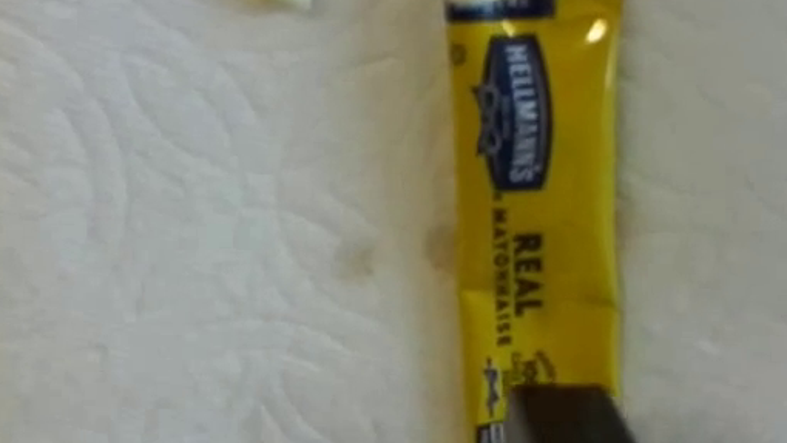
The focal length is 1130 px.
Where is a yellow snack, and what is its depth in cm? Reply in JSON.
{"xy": [564, 216], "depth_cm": 19.2}
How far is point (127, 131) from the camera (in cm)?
19.4
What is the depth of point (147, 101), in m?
0.192
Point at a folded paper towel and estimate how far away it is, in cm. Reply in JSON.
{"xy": [185, 216], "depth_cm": 19.9}
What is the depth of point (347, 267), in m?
0.202
